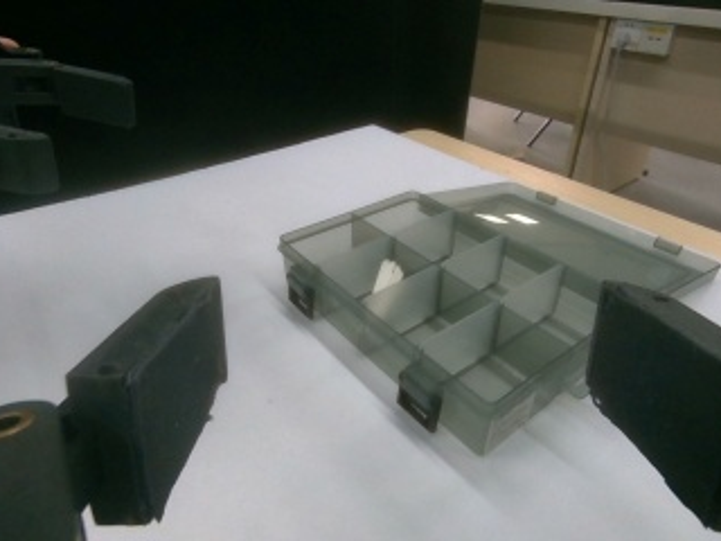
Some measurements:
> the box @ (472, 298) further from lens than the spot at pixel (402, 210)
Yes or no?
no
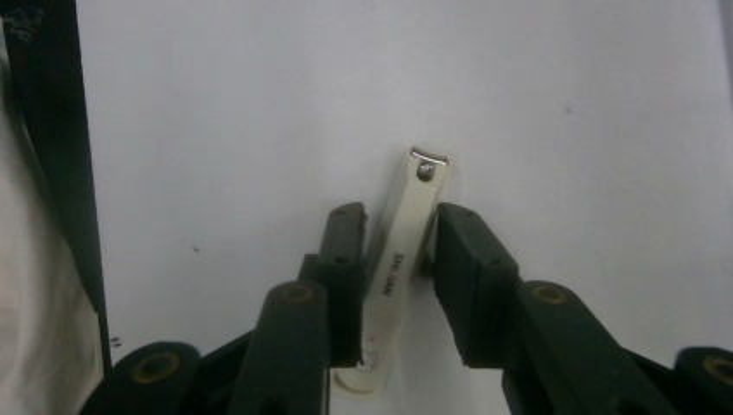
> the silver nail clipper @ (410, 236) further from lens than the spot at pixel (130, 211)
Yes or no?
no
